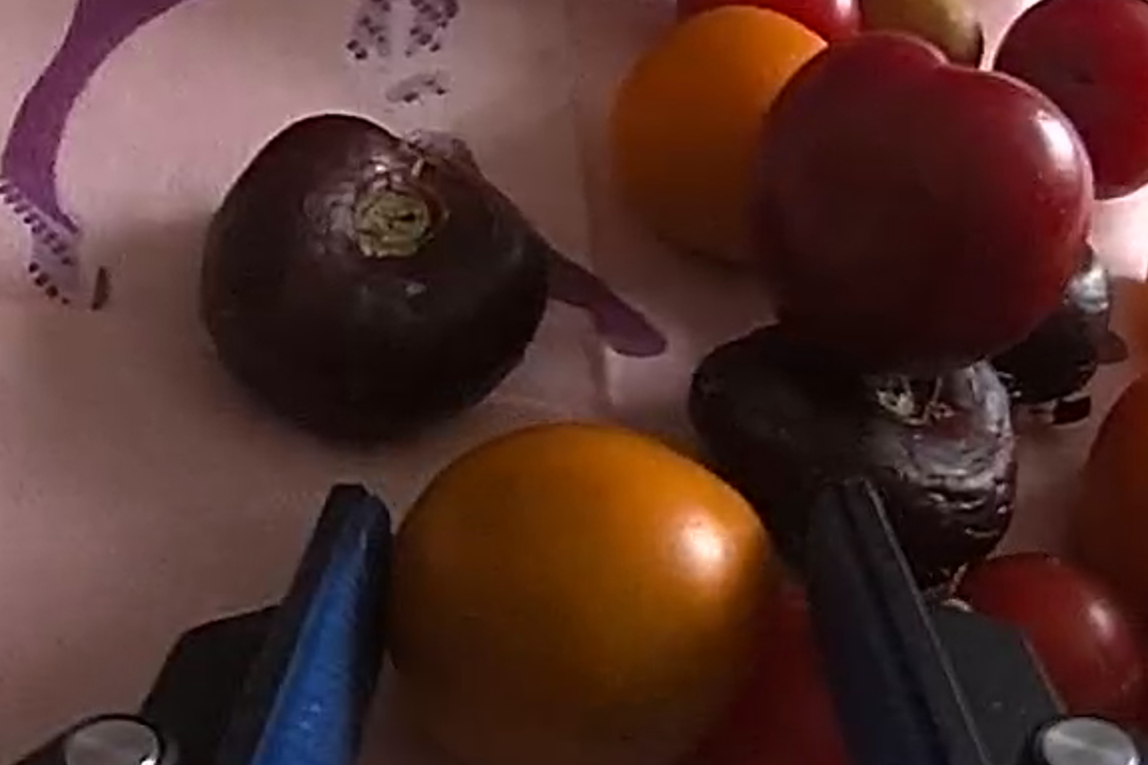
Operator: In Hebrew reading order, which of the dark fruit at x=374, y=286 or the red fruit at x=1095, y=52 would be read first?
Robot: the red fruit
Operator: Is there more horizontal room between the dark fruit at x=374, y=286 and the right edge of the photo than between it and the left edge?
Robot: yes
Operator: If you scatter-plot the objects' pixel coordinates on matplotlib's default y-up axes without inverting them, which of the red fruit at x=1095, y=52 or the dark fruit at x=374, y=286 is plotted lower?
Robot: the red fruit
Operator: If the red fruit at x=1095, y=52 were pushed sideways toward the image's middle, would it go right or left?
Robot: left
